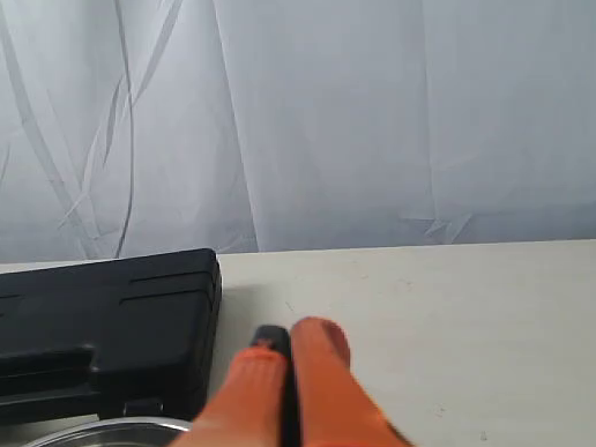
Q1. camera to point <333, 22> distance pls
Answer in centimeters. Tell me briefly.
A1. 67.2 cm.

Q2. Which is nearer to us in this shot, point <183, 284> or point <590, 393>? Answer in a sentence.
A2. Point <590, 393> is in front.

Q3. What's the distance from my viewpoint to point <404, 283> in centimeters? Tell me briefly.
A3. 61.5 cm from the camera.

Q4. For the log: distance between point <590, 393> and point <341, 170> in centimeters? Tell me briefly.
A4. Estimated: 40.1 cm.

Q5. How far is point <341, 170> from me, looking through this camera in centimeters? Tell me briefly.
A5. 74.3 cm from the camera.

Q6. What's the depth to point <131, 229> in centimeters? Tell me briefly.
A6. Roughly 82.7 cm from the viewpoint.

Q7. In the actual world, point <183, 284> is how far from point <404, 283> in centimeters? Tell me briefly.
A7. Looks like 23.5 cm.

